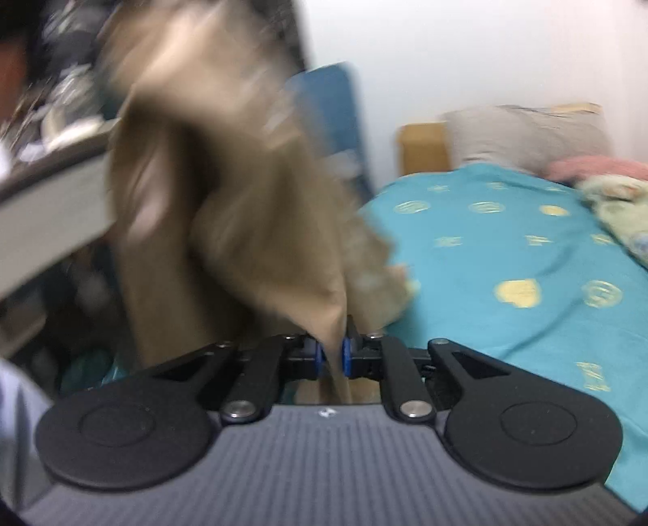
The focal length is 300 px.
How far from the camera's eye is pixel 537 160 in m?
0.833

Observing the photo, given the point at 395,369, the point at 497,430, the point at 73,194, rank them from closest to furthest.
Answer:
the point at 497,430 < the point at 395,369 < the point at 73,194

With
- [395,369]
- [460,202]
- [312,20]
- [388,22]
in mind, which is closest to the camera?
[395,369]

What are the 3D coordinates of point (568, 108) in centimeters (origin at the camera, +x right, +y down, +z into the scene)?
(93.1, -55.7, 79.3)

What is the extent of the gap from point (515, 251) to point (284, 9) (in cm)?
168.6

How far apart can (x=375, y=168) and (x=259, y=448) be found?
148.3 cm

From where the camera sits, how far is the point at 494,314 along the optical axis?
1.204 ft

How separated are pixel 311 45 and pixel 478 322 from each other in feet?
4.905

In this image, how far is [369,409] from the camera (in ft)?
0.189

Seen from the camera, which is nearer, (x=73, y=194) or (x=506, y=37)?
(x=73, y=194)

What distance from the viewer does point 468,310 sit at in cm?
38.9

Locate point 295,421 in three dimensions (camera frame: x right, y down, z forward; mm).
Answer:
(-7, 34, 53)

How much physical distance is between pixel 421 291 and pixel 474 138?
783 mm

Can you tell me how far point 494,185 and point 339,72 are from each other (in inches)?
35.80

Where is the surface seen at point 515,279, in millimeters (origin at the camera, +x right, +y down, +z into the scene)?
(302, 47, 422)

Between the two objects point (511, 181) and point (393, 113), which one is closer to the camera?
point (511, 181)

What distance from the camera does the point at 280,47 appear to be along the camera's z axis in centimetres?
142.0

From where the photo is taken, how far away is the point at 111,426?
40mm

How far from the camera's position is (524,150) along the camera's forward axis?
84.9cm

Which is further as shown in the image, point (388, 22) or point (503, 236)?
point (388, 22)

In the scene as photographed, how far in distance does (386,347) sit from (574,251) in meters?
0.609

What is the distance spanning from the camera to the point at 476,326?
0.357 metres

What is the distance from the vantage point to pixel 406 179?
1021 millimetres
